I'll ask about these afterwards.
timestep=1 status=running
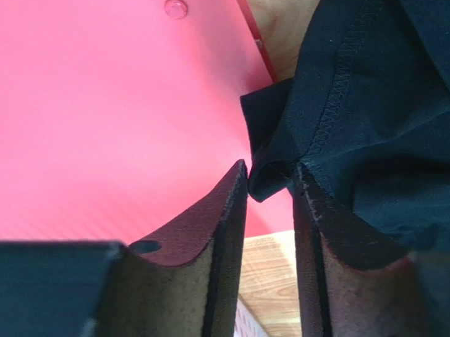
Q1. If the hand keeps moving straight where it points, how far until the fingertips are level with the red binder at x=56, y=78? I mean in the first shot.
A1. 3.4 cm.

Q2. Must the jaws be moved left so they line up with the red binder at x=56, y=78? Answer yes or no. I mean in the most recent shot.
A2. Yes.

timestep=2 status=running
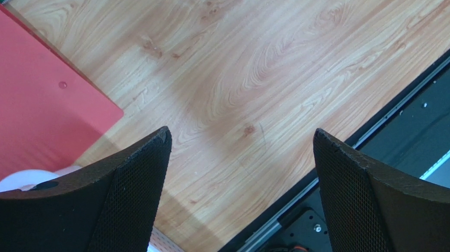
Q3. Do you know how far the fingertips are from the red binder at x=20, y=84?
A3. 30.7 cm.

